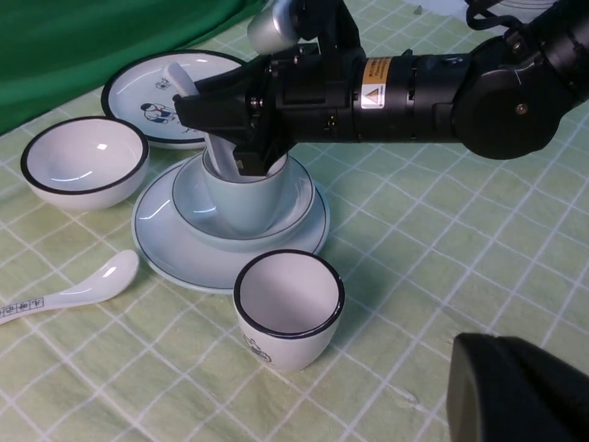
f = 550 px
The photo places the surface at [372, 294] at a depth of 48 cm.
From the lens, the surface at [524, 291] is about 49 cm away.
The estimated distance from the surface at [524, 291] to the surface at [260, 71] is 30 cm.
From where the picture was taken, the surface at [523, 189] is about 58 cm away.
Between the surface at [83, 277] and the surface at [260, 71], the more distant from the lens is the surface at [83, 277].
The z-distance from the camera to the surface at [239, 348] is 43 cm.
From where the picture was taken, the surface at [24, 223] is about 52 cm away.
